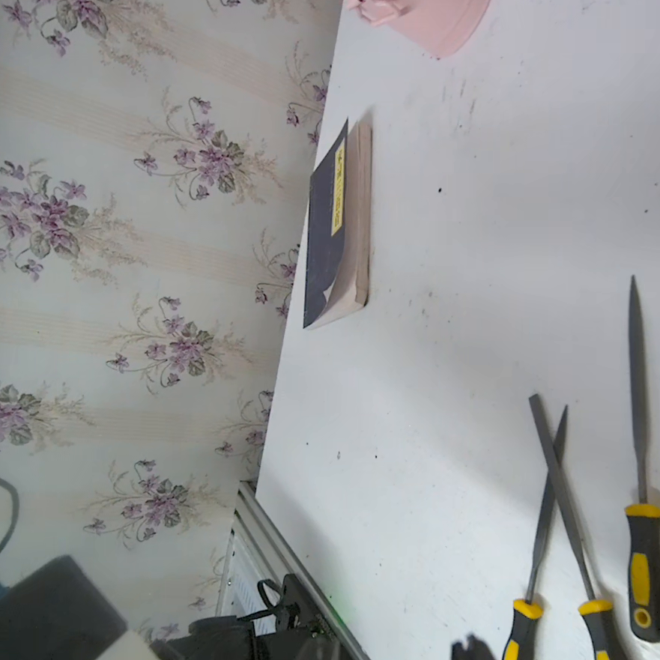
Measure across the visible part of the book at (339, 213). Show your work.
Physical size: about 19.4 cm
Opposite edges: (334, 319), (344, 124)
Size in the image = sqrt((344 - 334)^2 + (319 - 124)^2) = 195 px
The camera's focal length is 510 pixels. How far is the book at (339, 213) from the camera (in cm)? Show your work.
Depth = focal length * physical size / size in the image = 510 * 19.4 / 195 = 50.7 cm
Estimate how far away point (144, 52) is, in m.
0.580
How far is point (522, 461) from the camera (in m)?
0.331
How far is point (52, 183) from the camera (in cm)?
56.5
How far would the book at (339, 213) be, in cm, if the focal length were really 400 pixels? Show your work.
Depth = focal length * physical size / size in the image = 400 * 19.4 / 195 = 39.8 cm
